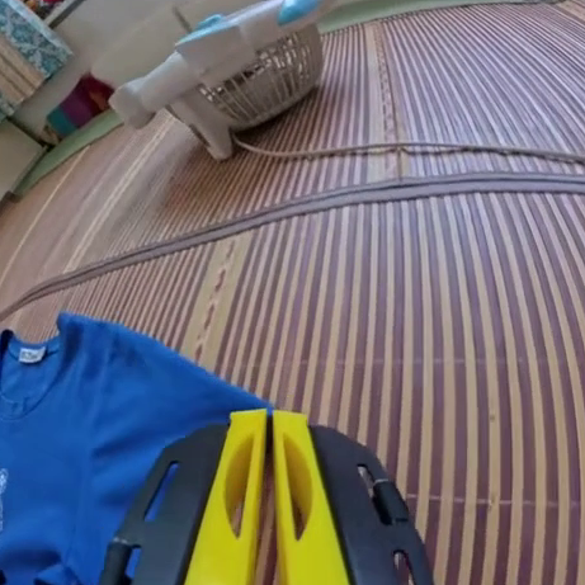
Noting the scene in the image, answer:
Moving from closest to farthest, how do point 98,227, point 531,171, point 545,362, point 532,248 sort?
1. point 545,362
2. point 532,248
3. point 531,171
4. point 98,227

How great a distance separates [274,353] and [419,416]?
16.4cm

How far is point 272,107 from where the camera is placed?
793mm

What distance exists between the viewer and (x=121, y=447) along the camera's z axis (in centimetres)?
36.9

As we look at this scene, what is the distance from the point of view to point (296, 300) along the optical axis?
407 mm

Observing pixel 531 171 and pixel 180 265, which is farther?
pixel 180 265

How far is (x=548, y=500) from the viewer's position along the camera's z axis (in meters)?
0.19

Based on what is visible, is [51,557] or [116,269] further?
[116,269]

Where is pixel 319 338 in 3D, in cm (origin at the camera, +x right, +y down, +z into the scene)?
(2.7, 4.5, 36.1)

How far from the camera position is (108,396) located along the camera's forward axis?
42.9cm

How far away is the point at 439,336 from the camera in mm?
312

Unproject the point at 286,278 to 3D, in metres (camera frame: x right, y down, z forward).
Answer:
(-0.007, -0.017, 0.435)

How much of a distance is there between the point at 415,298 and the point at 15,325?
0.96 m

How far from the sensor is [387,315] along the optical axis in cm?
34.8

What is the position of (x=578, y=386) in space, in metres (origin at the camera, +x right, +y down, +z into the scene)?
(0.237, 0.056, 0.236)

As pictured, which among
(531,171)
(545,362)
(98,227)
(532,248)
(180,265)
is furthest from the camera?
(98,227)

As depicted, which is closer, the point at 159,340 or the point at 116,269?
the point at 159,340

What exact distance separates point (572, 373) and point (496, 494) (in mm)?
123

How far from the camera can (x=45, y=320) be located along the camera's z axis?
700mm

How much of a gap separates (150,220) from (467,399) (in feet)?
2.24

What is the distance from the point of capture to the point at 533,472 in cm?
21.0

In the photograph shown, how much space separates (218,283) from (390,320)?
0.799 ft

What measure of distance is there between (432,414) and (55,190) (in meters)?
1.81
